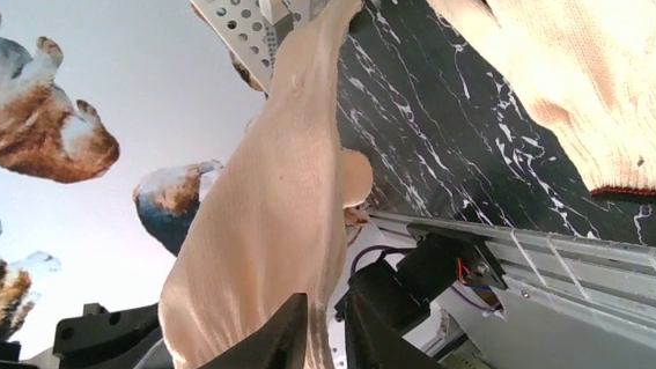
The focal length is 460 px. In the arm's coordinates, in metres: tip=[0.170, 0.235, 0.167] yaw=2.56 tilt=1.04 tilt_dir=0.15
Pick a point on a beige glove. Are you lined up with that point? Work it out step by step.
Beige glove: pixel (586, 37)
Where the gripper would land if lowered straight down: (650, 49)
Offset right in the image ≈ -0.019 m
Offset up in the image ≈ -0.018 m (measured in the arm's xy plane; from this camera angle, the point appears above the landing spot)
Image right, in the arm's axes = (cos(yaw), sin(yaw)) = (cos(2.56), sin(2.56)) = (-0.836, 0.549)
Image up, in the arm's axes = (-sin(yaw), cos(yaw)) = (-0.549, -0.836)
Move = offset right * image right + offset up * image up = -0.019 * (-0.836, 0.549) + (-0.018) * (-0.549, -0.836) = (0.026, 0.005) m
Target = tip + move = (0.170, 0.235) + (0.026, 0.005) = (0.196, 0.240) m
Distance to move = sqrt(0.026^2 + 0.005^2) = 0.026 m
Lined up (within 0.02 m)? 0.026 >= 0.02, so no
